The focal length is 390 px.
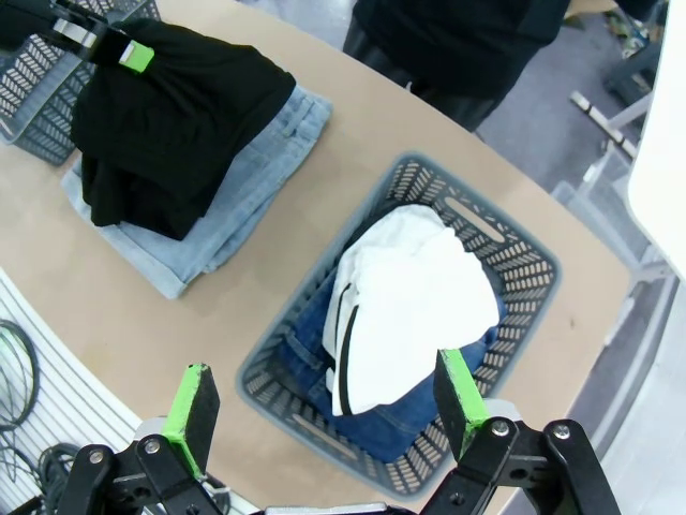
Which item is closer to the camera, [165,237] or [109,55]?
[109,55]

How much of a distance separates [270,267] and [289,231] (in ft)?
0.173

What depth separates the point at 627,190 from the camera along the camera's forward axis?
1.815 ft

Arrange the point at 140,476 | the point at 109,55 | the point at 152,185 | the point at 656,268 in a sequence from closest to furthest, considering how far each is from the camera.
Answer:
1. the point at 140,476
2. the point at 109,55
3. the point at 152,185
4. the point at 656,268

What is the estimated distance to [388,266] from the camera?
371 millimetres

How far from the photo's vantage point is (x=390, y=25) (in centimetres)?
57.0

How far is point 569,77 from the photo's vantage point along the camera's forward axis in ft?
5.288

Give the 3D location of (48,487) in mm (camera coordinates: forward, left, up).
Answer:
(504, 567, -426)

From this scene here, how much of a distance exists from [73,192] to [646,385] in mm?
2063

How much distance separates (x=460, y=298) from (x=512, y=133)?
57.76 inches

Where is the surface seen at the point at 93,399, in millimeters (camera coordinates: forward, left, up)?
(576, 450, -240)

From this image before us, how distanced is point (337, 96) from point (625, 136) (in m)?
1.860

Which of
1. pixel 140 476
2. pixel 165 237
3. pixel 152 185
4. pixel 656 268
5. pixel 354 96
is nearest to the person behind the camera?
pixel 140 476

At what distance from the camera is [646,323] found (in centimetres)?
145.4

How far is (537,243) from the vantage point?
0.380 m

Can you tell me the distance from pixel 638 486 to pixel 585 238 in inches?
51.10

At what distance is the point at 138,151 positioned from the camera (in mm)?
315

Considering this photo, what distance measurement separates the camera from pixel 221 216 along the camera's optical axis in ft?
1.540

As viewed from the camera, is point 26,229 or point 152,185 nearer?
point 152,185

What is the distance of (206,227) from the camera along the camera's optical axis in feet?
1.527

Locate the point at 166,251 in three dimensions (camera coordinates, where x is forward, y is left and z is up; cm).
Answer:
(46.1, 22.3, 2.0)

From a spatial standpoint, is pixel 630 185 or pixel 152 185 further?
pixel 630 185

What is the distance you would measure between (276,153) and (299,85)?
0.425 ft
